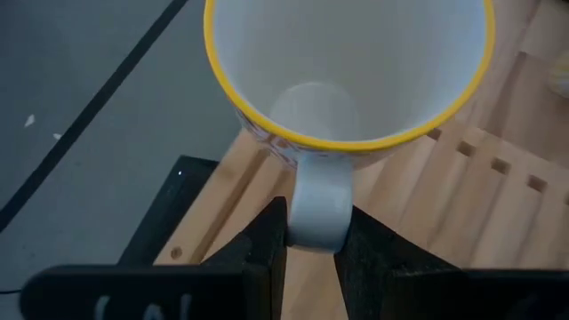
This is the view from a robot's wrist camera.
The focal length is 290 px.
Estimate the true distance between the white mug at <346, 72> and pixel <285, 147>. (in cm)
Approx. 6.9 cm.
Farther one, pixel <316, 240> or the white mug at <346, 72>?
The white mug at <346, 72>.
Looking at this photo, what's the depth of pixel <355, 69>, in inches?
Approx. 5.2 in.
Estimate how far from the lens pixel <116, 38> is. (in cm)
Approx. 145.9 cm.
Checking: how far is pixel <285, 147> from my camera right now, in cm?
Approx. 8.5 cm.
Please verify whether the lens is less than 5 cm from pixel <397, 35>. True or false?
False.
